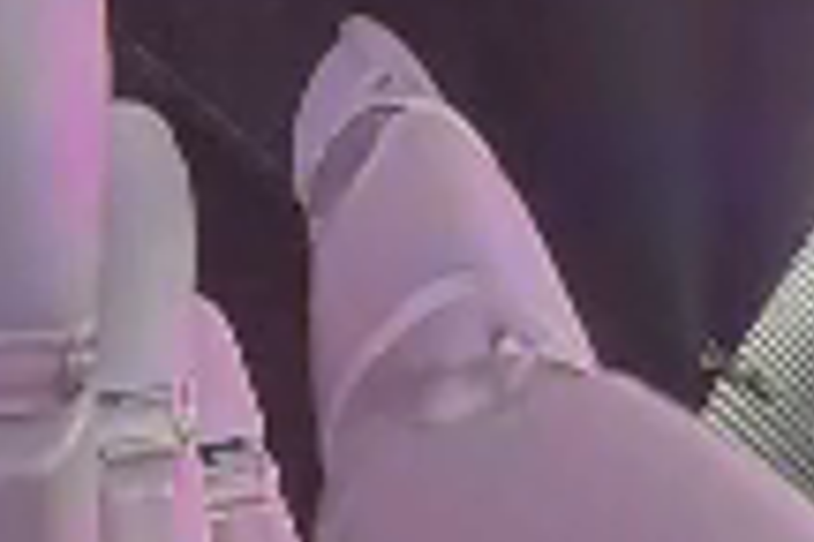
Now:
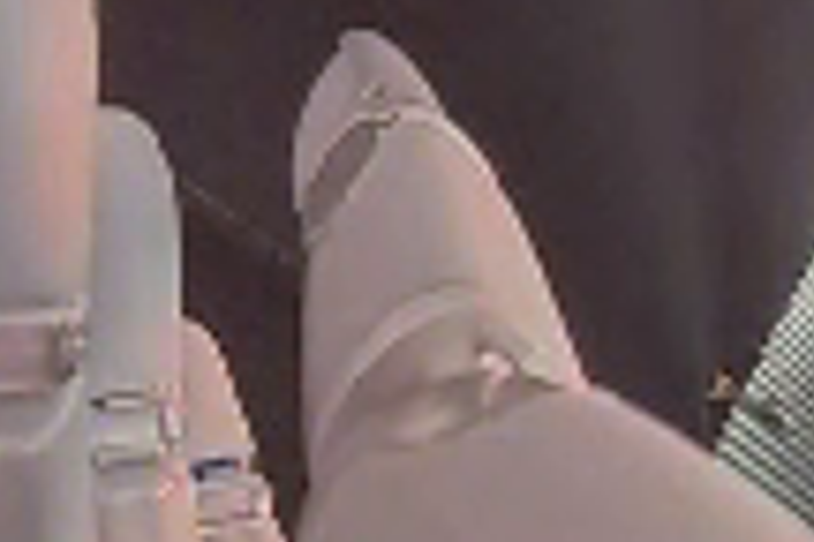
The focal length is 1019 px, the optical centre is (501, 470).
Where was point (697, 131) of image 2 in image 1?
[701, 102]
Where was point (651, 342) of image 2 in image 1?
[647, 315]
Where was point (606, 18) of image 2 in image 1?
out of view
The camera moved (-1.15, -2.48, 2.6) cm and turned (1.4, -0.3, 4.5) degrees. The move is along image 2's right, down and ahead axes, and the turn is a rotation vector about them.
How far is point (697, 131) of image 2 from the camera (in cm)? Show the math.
Match in image 1: (701, 102)
Lens distortion: too large to triangulate
Depth ≈ 121.9 cm
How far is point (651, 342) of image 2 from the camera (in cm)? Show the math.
Match in image 1: (647, 315)
Lens distortion: too large to triangulate
Depth ≈ 135.0 cm
